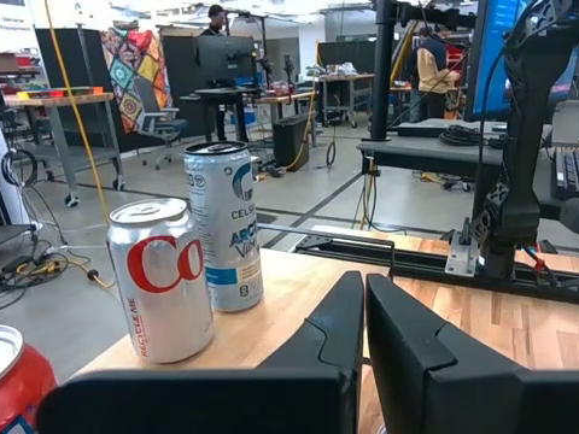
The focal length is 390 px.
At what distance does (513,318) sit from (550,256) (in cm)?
24.1

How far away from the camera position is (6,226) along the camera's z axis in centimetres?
303.6

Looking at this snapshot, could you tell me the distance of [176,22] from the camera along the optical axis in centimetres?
529.0

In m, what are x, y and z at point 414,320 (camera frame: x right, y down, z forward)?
(0.024, 0.020, 0.072)

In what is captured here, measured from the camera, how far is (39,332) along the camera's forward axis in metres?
2.055

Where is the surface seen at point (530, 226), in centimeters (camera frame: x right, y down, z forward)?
(37.3, 1.4, 57.0)

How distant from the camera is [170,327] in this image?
30.0cm

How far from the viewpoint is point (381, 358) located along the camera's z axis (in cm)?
8.2

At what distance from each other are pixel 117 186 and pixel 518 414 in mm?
4406

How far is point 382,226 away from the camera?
10.074ft

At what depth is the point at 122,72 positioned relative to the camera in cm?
504.8

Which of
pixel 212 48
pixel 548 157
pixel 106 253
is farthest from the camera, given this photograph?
pixel 212 48

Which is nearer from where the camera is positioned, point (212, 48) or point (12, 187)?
point (12, 187)

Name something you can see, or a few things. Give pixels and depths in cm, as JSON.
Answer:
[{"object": "silver Coke can", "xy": [161, 295], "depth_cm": 29.0}]

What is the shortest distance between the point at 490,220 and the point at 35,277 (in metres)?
2.783

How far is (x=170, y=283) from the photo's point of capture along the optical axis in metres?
0.291

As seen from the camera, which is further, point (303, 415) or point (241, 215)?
point (241, 215)

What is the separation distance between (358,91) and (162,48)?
2.714 metres
